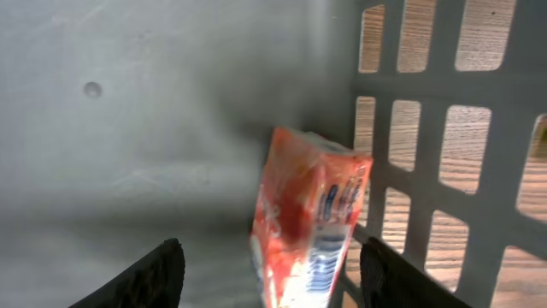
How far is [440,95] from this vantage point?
9.2cm

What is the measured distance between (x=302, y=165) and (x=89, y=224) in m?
0.108

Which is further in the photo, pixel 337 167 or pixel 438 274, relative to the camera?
pixel 438 274

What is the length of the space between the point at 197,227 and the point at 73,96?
0.270ft

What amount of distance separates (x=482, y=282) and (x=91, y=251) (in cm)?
16.2

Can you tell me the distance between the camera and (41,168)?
120 mm

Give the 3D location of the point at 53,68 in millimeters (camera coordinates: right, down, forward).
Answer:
(-90, -35, 111)

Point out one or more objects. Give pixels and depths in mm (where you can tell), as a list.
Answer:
- grey plastic mesh basket (410, 85)
- red-orange plastic packet (308, 214): 97 mm

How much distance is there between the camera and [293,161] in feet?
0.352

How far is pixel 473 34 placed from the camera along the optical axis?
0.611 feet

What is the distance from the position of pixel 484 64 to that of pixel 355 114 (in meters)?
0.119

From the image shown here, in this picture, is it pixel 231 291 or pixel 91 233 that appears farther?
pixel 231 291

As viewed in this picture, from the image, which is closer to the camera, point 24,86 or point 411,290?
point 411,290

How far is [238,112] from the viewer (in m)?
0.133

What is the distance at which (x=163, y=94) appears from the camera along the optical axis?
0.406ft

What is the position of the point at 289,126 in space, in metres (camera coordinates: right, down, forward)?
(0.008, -0.014, 0.140)

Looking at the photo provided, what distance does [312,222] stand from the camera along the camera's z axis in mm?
97

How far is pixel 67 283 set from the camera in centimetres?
13.7
